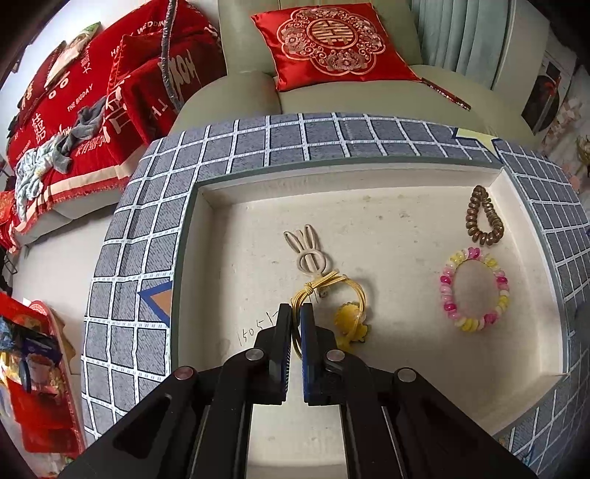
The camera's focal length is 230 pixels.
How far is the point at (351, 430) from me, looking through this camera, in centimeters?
4.6 centimeters
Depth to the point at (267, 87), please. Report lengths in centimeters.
48.1 centimeters
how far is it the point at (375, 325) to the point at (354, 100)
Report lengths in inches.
19.1 inches
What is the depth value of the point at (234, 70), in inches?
24.3 inches
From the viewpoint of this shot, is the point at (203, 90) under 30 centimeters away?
no
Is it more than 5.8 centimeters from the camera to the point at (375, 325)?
yes
